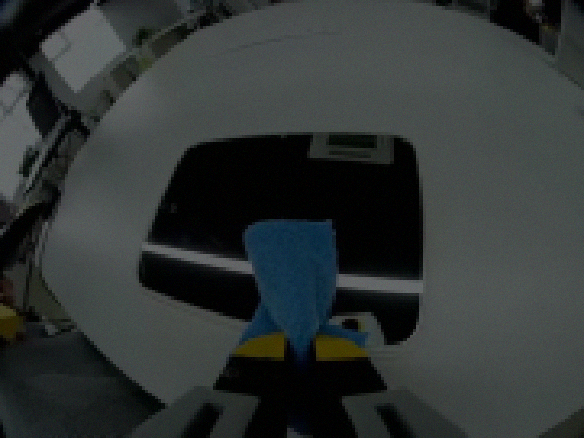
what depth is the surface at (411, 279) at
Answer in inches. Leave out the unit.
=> 4.7
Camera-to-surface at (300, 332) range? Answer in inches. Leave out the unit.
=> 3.5
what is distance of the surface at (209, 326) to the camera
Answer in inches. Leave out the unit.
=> 5.5
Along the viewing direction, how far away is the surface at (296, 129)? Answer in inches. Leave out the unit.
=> 8.0
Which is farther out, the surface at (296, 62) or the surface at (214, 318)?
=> surface at (296, 62)
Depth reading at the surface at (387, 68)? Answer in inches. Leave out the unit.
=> 8.9
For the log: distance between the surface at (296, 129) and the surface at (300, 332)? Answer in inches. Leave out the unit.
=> 6.8
